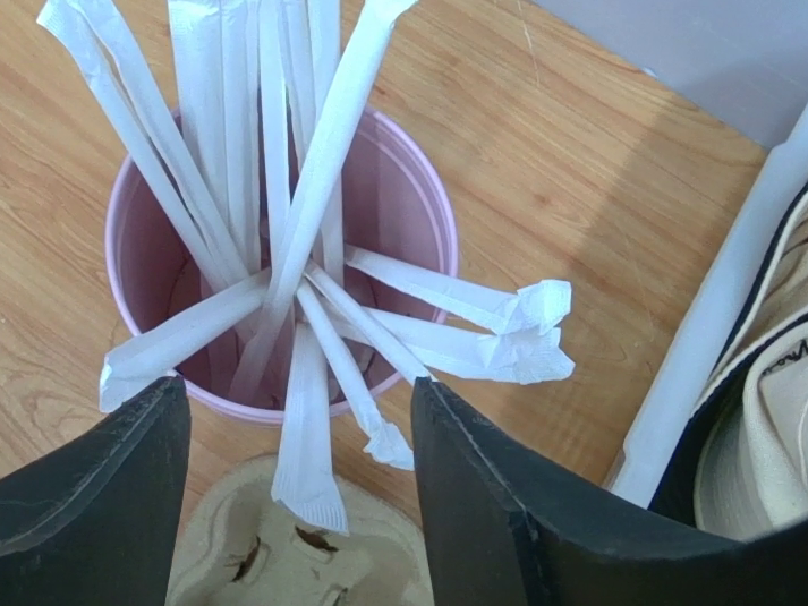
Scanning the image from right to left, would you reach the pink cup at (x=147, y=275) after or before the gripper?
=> after
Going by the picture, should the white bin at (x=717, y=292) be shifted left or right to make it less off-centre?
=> left
